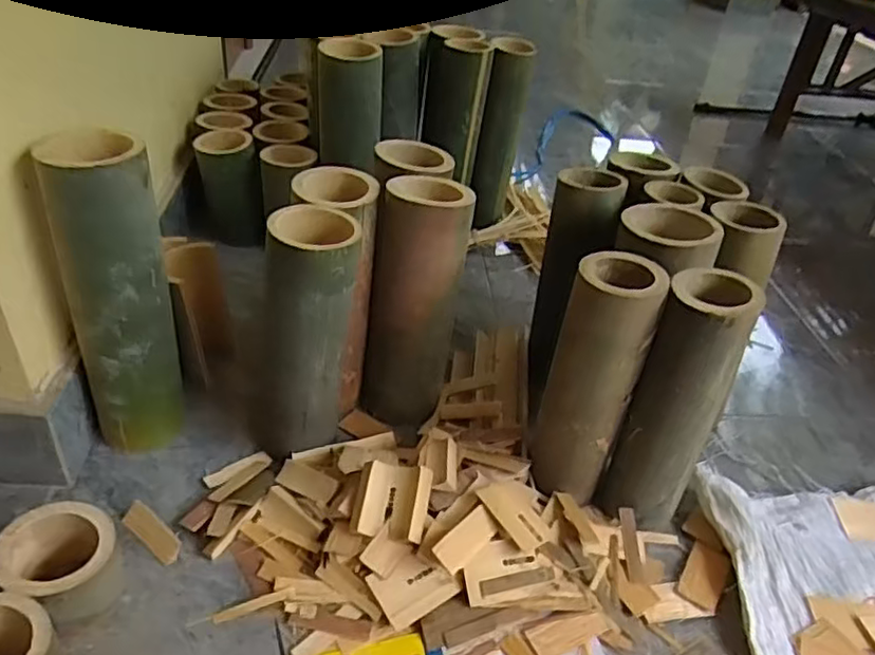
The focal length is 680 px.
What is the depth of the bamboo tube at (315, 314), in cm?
69.5
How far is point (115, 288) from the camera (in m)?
0.638
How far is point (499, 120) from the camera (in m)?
1.073
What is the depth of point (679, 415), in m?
0.642
